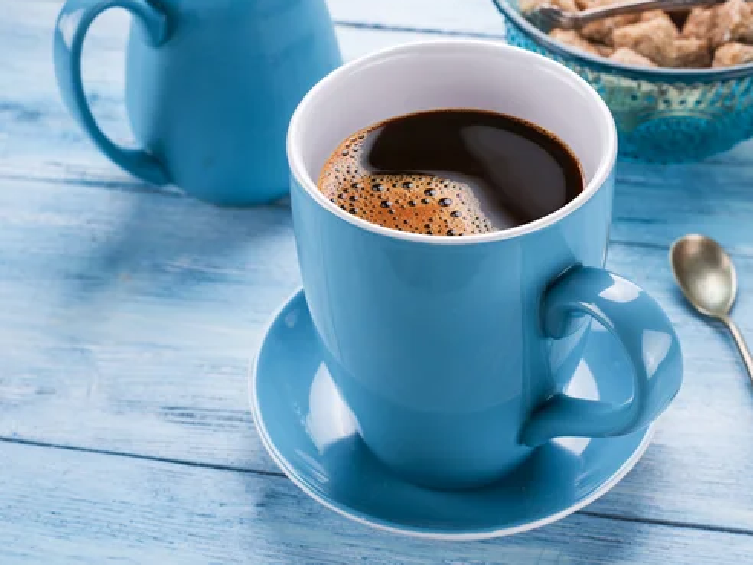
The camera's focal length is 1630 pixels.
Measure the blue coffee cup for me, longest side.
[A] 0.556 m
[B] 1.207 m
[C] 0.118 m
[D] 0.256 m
C
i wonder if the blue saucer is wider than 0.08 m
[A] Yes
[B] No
A
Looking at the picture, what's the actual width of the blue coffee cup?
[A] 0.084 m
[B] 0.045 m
A
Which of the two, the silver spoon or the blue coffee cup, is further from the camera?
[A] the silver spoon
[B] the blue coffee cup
A
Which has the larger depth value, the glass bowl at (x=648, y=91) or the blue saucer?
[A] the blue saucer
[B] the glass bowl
B
